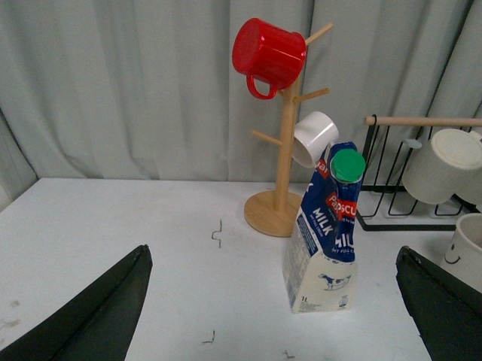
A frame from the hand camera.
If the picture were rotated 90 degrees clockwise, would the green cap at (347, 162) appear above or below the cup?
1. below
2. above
1
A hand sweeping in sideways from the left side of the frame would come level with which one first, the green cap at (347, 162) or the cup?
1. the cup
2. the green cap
1
